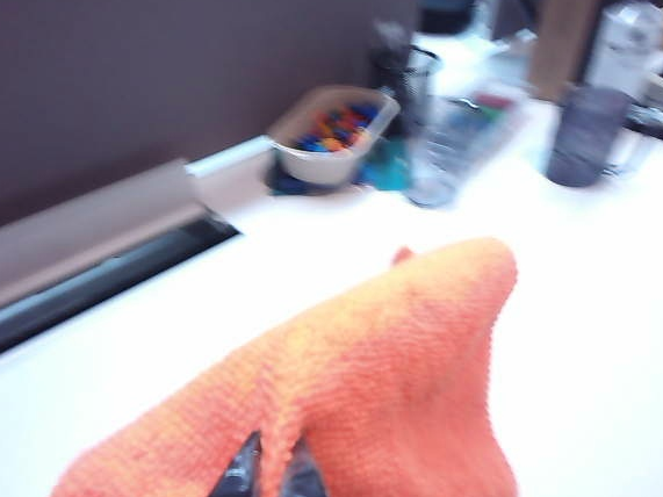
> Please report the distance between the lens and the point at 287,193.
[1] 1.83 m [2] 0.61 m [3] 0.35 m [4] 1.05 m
2
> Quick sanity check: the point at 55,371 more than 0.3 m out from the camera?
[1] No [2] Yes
2
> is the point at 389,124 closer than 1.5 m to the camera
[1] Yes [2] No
1
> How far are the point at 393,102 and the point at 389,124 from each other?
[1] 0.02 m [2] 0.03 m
2
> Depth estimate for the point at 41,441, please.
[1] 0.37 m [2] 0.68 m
1
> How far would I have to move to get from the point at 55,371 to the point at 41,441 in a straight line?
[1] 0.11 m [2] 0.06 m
2
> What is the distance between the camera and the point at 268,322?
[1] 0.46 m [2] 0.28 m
1
